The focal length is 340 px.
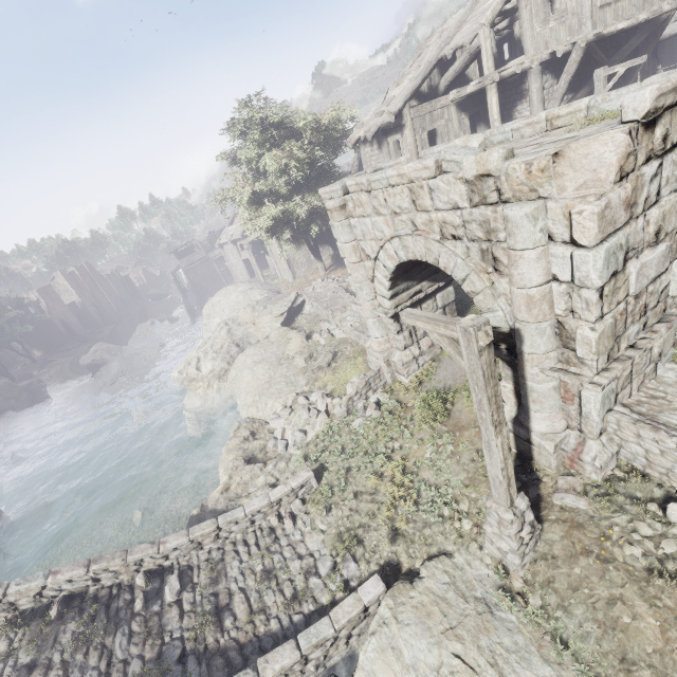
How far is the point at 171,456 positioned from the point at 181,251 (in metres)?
53.5

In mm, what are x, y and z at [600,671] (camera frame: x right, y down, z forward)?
(3789, 4814, 4898)

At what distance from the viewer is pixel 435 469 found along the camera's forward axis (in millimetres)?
8297

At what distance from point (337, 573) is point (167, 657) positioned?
3.69 meters

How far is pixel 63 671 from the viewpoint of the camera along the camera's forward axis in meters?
6.46

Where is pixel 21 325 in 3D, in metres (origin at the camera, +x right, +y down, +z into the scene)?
(-48.52, -2.03, 51.84)

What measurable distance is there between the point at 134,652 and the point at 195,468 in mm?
10597

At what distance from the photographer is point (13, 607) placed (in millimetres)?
7324

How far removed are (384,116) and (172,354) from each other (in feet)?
105

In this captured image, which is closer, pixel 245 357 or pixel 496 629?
pixel 496 629

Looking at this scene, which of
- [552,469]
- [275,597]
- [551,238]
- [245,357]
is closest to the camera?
[551,238]

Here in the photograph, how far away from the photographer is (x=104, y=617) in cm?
742

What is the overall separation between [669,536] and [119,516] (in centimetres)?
1832

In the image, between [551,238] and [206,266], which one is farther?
[206,266]

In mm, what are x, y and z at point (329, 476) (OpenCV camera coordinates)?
(-268, 4113, 10086)

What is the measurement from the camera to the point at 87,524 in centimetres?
1535

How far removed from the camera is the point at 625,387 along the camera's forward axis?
20.2 ft

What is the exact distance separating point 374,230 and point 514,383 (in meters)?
4.94

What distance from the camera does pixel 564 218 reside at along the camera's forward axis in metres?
4.69

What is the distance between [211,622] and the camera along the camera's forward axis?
7.39 meters

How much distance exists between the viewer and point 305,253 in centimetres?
3397

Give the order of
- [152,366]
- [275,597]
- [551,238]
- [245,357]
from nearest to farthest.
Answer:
[551,238] < [275,597] < [245,357] < [152,366]

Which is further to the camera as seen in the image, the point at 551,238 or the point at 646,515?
the point at 646,515
